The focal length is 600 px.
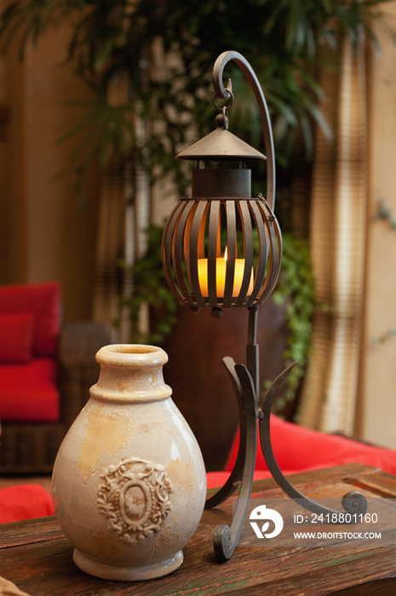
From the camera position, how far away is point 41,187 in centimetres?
439

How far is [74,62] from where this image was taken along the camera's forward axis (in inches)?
167

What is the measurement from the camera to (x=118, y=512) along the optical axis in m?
0.76

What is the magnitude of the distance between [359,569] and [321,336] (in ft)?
6.51

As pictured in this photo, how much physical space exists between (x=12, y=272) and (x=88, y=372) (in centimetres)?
263

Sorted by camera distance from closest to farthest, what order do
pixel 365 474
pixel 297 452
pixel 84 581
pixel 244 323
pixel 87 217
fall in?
pixel 84 581 → pixel 365 474 → pixel 297 452 → pixel 244 323 → pixel 87 217

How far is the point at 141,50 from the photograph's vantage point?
10.2 ft

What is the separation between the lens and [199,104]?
8.66 feet

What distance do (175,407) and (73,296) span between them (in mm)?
3830

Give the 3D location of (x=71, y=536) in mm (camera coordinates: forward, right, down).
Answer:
(801, -167, 316)

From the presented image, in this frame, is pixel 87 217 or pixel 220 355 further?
pixel 87 217

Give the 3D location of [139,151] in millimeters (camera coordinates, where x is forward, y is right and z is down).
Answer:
(3193, -310, -771)

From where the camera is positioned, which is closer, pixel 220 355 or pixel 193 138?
pixel 220 355

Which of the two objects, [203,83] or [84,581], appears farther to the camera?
[203,83]

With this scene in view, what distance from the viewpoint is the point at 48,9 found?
3.71 m

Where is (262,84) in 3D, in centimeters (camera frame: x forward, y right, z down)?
(249, 27, -88)

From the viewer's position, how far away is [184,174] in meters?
2.99

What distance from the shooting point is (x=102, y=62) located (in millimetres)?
2705

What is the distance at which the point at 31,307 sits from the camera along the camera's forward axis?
307cm

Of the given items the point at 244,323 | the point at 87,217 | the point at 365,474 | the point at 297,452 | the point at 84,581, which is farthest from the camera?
the point at 87,217

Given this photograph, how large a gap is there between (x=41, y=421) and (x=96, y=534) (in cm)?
196

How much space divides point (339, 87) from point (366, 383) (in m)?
1.34

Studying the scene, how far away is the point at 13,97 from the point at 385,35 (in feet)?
10.1
